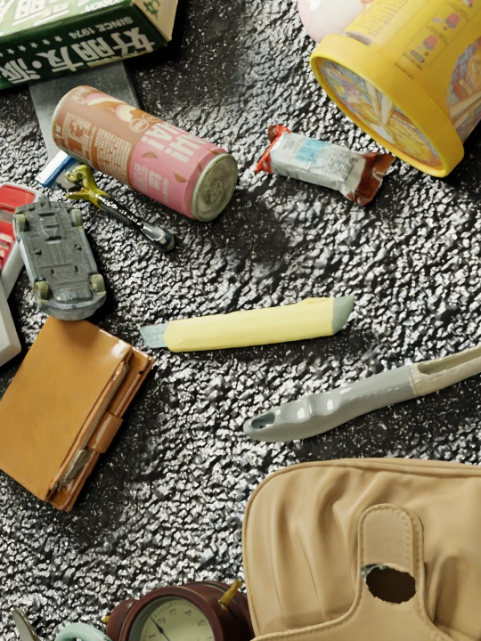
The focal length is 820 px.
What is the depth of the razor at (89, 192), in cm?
66.6
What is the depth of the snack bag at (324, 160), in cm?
59.5
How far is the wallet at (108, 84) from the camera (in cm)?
71.9
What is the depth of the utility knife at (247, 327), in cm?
58.8
